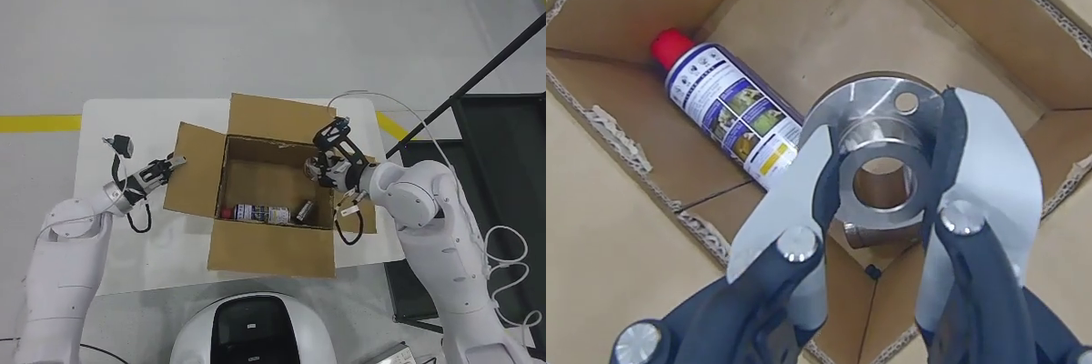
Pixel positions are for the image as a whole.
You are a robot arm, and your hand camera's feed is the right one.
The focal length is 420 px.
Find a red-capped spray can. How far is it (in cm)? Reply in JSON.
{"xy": [729, 105], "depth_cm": 33.5}
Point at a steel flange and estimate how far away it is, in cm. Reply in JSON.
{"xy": [867, 110], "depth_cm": 13.5}
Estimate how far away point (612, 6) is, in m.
0.291
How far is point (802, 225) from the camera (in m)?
0.091
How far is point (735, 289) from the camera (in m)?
0.078
